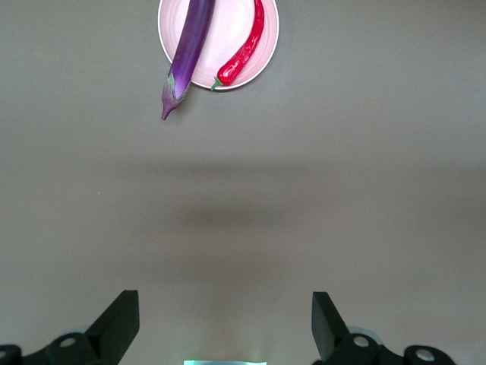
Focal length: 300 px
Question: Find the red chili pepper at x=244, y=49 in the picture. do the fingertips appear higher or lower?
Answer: lower

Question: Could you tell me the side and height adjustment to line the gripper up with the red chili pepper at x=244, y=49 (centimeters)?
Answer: right 0.9 cm / up 25.9 cm

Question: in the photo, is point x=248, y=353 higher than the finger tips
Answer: no

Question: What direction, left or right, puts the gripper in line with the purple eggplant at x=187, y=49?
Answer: left

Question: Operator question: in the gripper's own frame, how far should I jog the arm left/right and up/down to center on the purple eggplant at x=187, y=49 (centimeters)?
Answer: left 8.1 cm / up 25.0 cm

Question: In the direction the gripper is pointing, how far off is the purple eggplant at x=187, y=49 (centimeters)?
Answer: 32.2 cm

